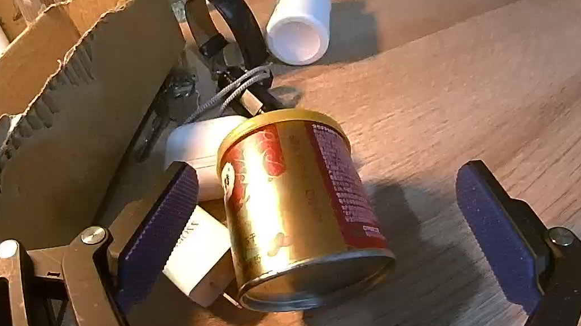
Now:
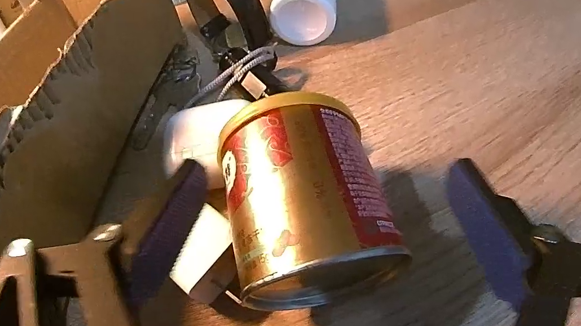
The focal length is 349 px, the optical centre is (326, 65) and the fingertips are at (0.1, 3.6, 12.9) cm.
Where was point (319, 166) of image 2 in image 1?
[311, 176]
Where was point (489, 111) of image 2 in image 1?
[476, 127]
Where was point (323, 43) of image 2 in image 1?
[317, 63]
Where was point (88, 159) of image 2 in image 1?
[87, 168]
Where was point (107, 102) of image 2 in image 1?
[107, 113]
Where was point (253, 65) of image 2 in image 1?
[250, 84]
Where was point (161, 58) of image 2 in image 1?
[162, 75]
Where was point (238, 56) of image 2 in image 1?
[236, 75]
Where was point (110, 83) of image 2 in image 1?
[110, 95]
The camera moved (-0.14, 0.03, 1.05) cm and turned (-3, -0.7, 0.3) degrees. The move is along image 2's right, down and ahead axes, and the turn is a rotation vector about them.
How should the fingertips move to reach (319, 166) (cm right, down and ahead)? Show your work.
Match in image 1: (311, 176)
Lens distortion: too large to triangulate
Depth by eye ≈ 9.9 cm
Right of the camera = (x − centre x) × depth ÷ focal length = (319 − 326) × 9.9 ÷ 349 = -0.2 cm
Down from the camera = (y − centre y) × depth ÷ focal length = (166 − 65) × 9.9 ÷ 349 = 2.9 cm
From the fingertips = (right, down, depth) − fingertips = (-0.2, 2.9, 9.9) − (0.1, 3.6, 12.9) = (-0.3, -0.7, -3.0) cm
Would closing now pinch that exact spot? maybe
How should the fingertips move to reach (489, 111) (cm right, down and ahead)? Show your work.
Match in image 1: (476, 127)
Lens distortion: too large to triangulate
Depth by eye ≈ 17.0 cm
Right of the camera ≈ 8.7 cm
Down from the camera ≈ 2.4 cm
From the fingertips = (right, down, depth) − fingertips = (8.7, 2.4, 17.0) − (0.1, 3.6, 12.9) = (8.6, -1.2, 4.1) cm
Would closing now pinch that exact spot? no
